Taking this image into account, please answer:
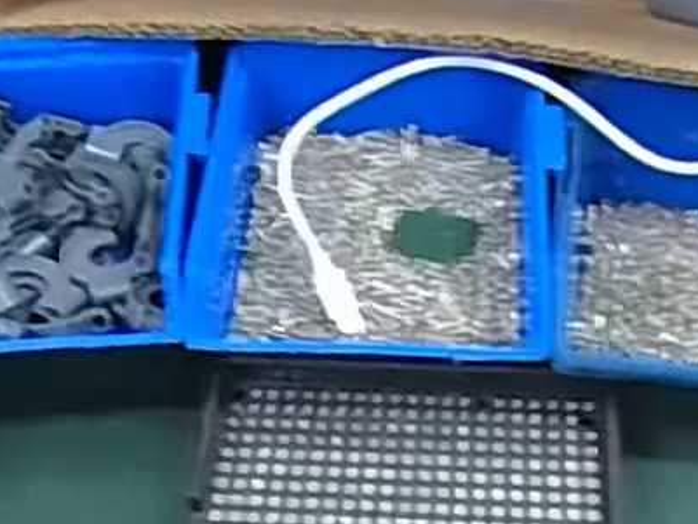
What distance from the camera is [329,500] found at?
0.360 m

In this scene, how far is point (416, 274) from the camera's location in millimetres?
415

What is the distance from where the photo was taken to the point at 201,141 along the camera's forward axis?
402mm

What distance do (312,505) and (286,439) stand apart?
27 millimetres

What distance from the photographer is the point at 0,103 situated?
448mm

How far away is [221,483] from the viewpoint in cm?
36.4

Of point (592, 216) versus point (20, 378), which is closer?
point (20, 378)

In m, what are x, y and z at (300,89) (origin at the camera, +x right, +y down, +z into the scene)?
(-0.019, -0.067, 0.451)

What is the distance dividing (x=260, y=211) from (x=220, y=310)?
0.052 meters

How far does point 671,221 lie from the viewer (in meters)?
0.441

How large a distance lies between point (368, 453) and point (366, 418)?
0.013 meters

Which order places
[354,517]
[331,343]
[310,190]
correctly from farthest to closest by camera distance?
[310,190], [331,343], [354,517]

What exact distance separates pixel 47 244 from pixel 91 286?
26 mm

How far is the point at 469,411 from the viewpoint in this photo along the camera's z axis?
37.8 centimetres

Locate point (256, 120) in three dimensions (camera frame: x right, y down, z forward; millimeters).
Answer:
(-35, -54, 440)

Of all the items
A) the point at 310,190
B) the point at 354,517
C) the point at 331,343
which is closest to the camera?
the point at 354,517

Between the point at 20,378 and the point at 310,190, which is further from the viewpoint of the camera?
the point at 310,190

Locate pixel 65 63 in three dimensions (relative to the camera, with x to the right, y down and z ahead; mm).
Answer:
(-111, -77, 456)

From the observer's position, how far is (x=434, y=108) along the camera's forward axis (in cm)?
44.8

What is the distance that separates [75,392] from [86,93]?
0.428ft

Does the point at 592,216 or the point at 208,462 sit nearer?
the point at 208,462

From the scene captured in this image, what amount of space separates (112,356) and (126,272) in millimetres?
52

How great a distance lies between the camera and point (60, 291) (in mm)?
420
